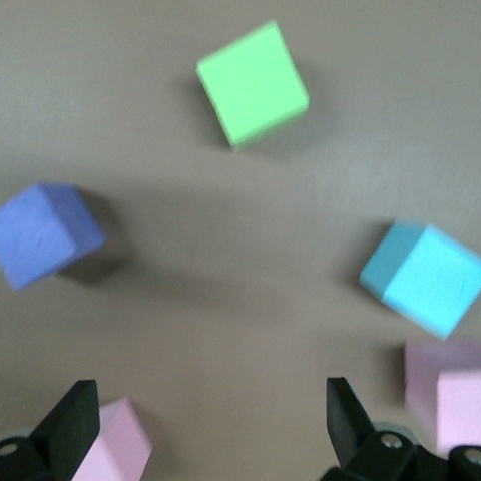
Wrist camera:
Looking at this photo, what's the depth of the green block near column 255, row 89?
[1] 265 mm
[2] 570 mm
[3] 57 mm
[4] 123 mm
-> [1]
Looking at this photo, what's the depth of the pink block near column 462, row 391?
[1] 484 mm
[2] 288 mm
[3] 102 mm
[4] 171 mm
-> [2]
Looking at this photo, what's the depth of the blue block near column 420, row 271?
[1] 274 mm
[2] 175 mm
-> [1]
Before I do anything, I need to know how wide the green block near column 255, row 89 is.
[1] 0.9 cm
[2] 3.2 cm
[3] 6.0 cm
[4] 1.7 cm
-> [3]
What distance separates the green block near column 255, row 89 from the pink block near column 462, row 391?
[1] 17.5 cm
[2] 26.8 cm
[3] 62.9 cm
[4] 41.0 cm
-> [2]
